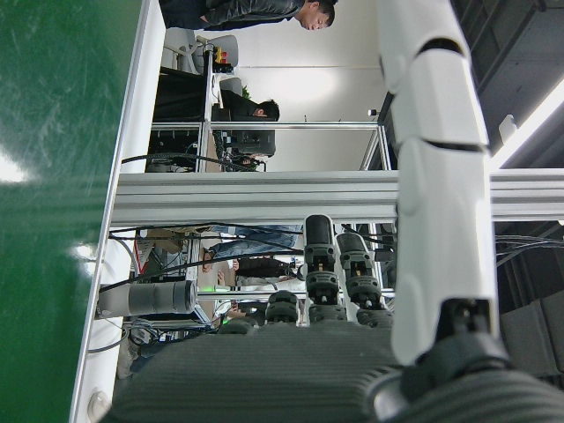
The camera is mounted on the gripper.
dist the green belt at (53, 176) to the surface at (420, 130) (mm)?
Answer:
224 millimetres or so.
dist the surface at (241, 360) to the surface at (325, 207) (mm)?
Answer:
396 millimetres or so.
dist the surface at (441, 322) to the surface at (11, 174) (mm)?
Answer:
204 millimetres or so.
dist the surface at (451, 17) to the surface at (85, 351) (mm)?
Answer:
295 millimetres or so.
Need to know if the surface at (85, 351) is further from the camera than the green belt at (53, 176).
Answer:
Yes.
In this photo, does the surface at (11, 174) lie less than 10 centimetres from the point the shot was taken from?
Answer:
No.
